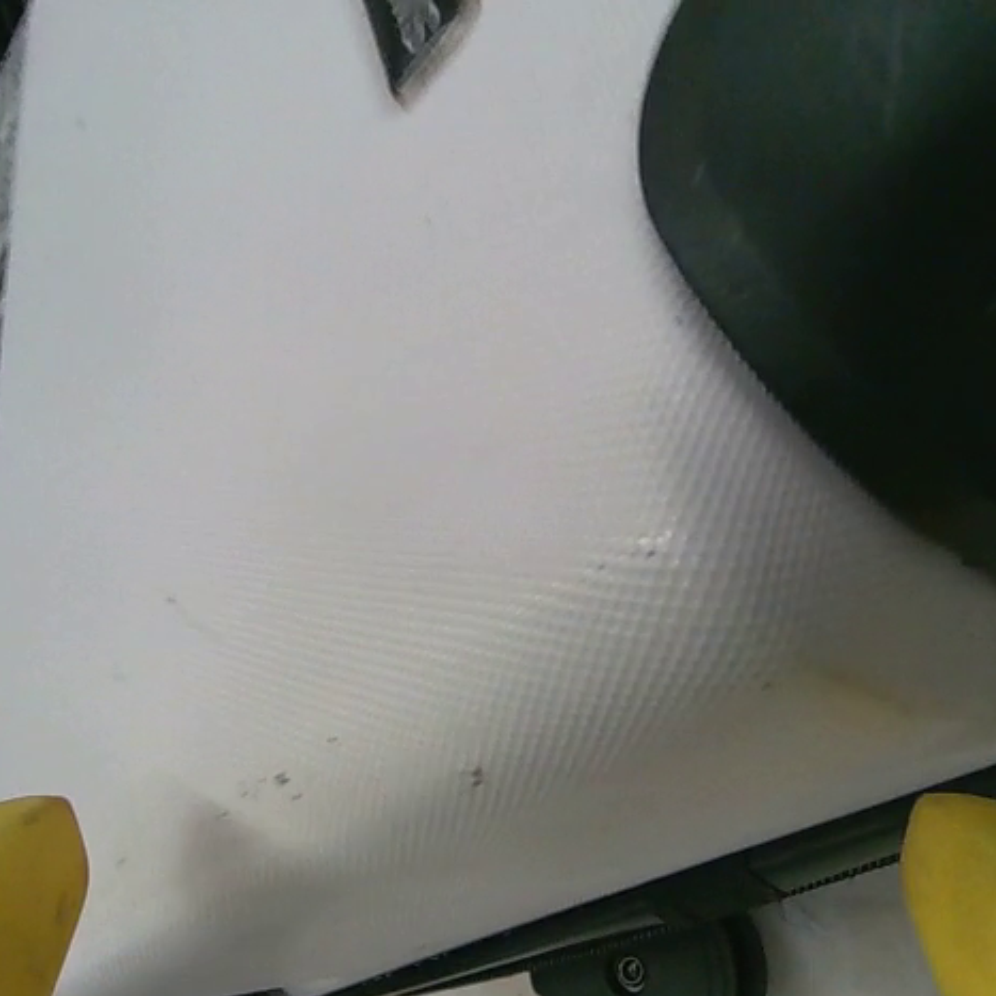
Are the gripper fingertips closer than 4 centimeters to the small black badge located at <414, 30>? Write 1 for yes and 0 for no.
0
